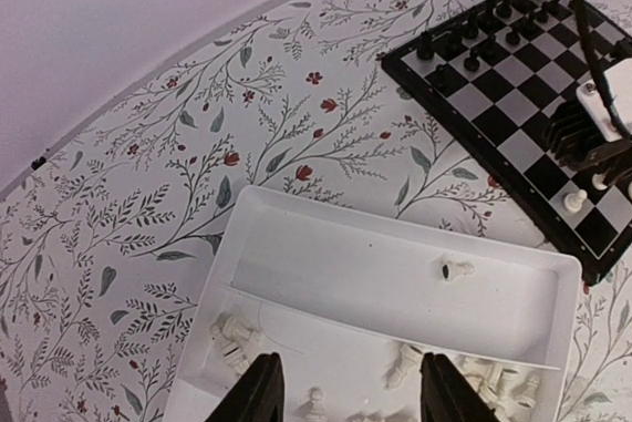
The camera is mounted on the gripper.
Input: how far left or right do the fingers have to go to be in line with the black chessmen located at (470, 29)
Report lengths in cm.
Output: right by 12.0 cm
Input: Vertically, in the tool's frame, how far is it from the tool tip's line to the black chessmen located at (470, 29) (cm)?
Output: up by 7.4 cm
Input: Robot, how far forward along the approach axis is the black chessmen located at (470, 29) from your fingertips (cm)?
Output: ~32.1 cm
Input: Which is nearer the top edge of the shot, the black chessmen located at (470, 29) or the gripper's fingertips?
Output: the black chessmen located at (470, 29)
